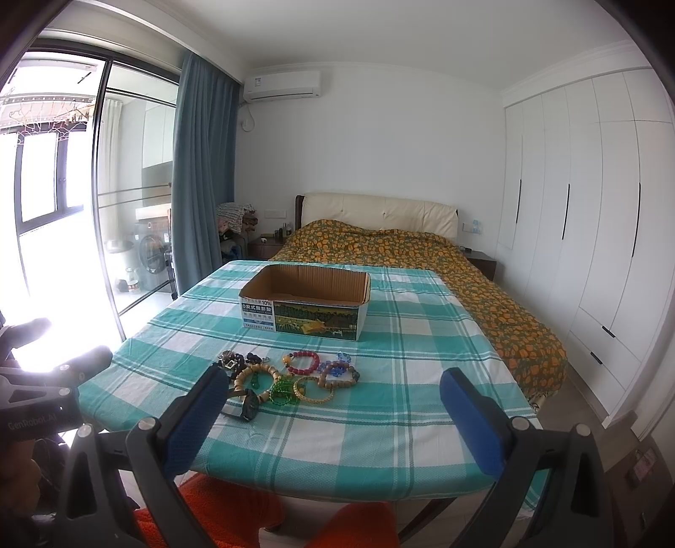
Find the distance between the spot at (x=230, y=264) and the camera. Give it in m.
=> 1.046 m.
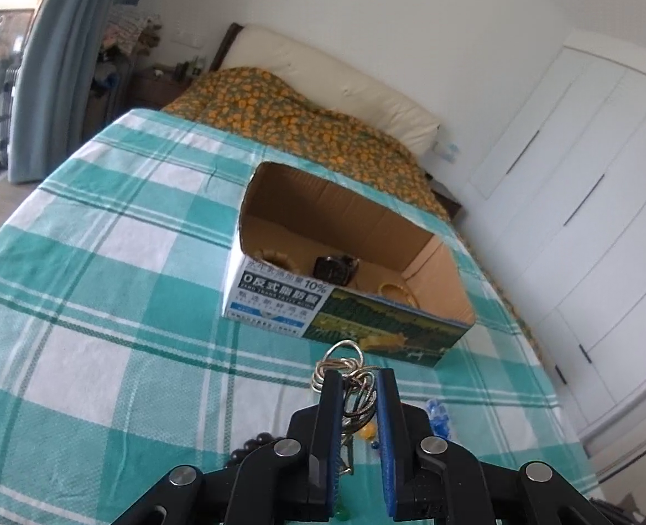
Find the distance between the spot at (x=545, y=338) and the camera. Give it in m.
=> 1.837 m.
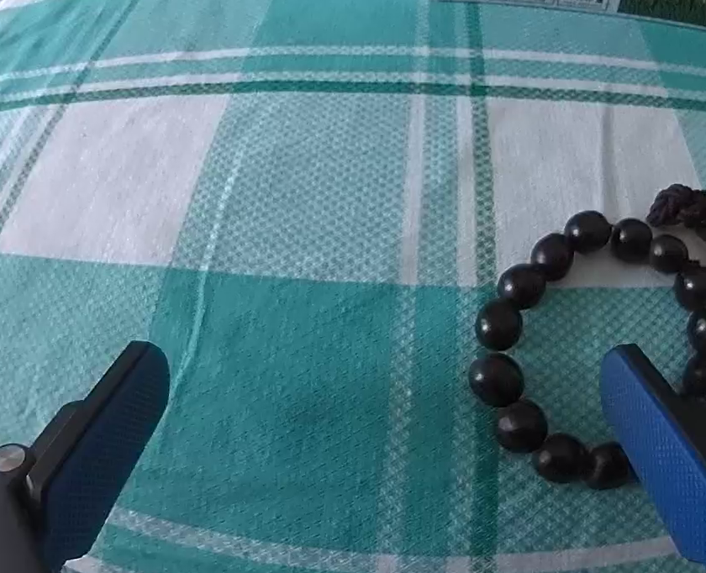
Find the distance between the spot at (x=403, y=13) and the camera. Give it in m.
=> 0.197 m.
